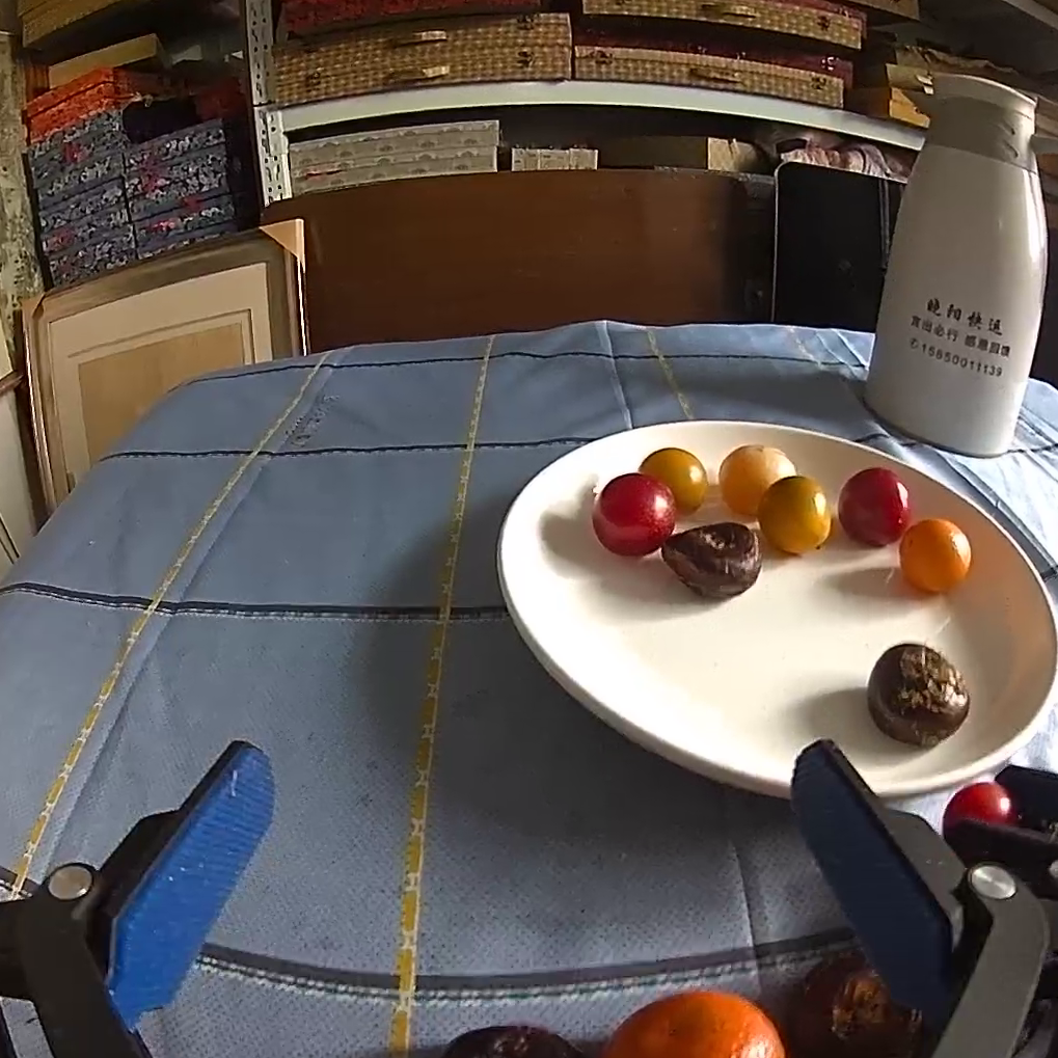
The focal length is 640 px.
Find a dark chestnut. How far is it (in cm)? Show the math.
Location: (715, 560)
Endpoints: (706, 524), (718, 598)
Size in the image = sqrt((718 - 706)^2 + (598 - 524)^2) = 75 px
Actual size ≈ 3.4 cm
Distance from the camera = focal length * actual size / size in the image = 640 * 3.4 / 75 = 29.0 cm
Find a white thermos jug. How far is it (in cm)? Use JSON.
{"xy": [957, 326], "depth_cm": 36.3}
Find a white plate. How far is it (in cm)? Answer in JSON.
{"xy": [727, 686], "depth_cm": 23.5}
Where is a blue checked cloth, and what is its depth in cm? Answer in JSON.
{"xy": [260, 541], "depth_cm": 33.6}
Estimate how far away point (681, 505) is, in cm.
31.0
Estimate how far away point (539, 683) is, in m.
0.252
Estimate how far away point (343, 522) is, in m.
0.347
